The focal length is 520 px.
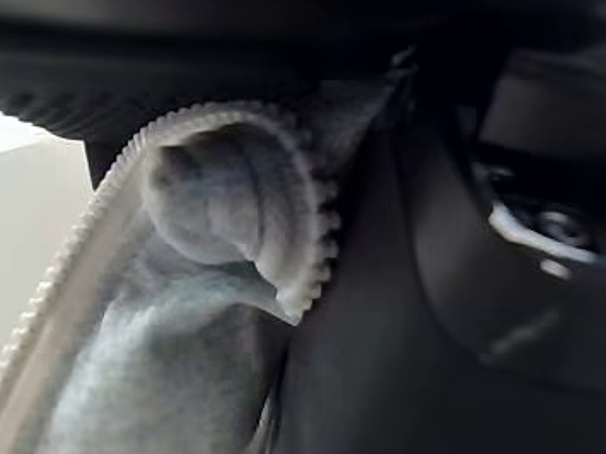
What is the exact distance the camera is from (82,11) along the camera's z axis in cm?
5.8

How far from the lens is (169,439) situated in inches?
3.50

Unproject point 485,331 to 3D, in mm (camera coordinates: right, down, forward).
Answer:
(20, 12, 60)

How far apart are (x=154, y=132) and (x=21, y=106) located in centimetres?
1.8

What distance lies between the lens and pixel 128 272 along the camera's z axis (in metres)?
0.080

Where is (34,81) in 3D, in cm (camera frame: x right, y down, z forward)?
(-3.5, -1.9, 6.5)

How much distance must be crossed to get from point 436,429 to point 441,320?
16 mm

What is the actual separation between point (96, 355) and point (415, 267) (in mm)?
53

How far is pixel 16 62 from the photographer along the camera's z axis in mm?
62

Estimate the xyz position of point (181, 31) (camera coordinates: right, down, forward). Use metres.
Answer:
(-0.015, -0.024, 0.061)

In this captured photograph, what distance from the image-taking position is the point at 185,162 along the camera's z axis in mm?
72

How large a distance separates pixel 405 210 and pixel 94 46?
4.4 cm

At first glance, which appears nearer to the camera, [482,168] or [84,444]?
[482,168]

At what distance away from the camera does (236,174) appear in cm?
7.3

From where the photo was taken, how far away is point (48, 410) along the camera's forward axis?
0.085m

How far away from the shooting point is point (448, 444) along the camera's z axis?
70 mm

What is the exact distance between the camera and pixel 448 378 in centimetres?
6.5

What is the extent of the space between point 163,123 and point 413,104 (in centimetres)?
3.6
